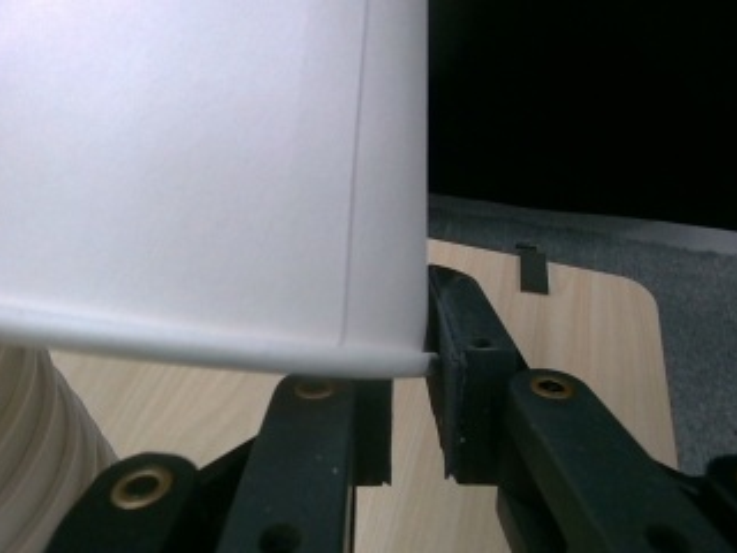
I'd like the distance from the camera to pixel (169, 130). 0.075 meters from the camera.
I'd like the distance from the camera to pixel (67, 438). 0.139 meters from the camera.
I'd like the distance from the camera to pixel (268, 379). 0.316 meters from the camera.
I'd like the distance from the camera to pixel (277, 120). 0.079 meters from the camera.
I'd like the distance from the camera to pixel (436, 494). 0.265 meters from the camera.
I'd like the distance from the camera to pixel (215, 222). 0.074 meters from the camera.
